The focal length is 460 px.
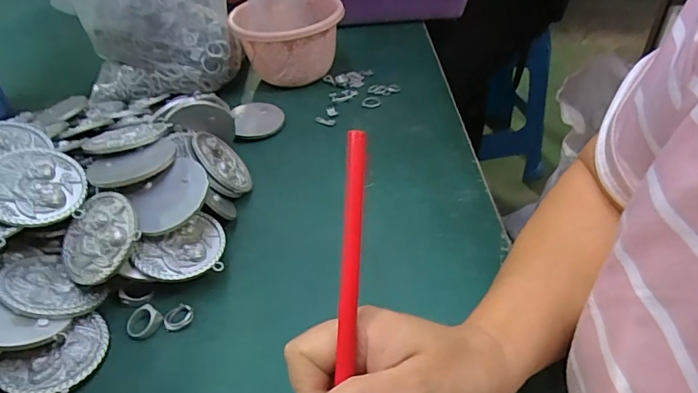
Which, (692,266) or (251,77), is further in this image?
(251,77)

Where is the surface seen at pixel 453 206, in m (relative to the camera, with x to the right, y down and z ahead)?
(0.100, 0.010, 0.445)

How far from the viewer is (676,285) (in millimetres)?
194

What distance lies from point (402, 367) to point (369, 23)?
0.649 m

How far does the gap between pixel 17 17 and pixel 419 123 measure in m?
0.976

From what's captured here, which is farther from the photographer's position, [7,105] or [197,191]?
[7,105]

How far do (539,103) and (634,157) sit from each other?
117.4 cm

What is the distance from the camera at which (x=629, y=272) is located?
20.9 cm

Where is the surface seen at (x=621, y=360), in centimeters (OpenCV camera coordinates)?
(12.4, 7.5, 20.9)

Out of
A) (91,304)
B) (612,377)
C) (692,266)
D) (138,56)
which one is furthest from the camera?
(138,56)

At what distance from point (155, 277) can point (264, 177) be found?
17.7 centimetres

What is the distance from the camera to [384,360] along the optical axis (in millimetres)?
207

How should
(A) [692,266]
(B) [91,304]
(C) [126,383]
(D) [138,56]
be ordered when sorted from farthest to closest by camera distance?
(D) [138,56]
(B) [91,304]
(C) [126,383]
(A) [692,266]

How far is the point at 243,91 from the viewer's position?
2.093 ft

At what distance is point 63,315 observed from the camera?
344 millimetres

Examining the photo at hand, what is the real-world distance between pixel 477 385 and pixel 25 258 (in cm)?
36.6

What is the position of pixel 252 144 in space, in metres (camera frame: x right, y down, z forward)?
(-0.114, -0.062, 0.550)

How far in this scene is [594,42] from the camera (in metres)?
1.976

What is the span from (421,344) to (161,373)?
22.0 centimetres

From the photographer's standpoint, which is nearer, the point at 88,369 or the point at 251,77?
the point at 88,369

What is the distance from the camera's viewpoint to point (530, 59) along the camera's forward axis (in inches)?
47.96

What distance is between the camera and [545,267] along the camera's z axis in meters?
0.278

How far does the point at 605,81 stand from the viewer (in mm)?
1138
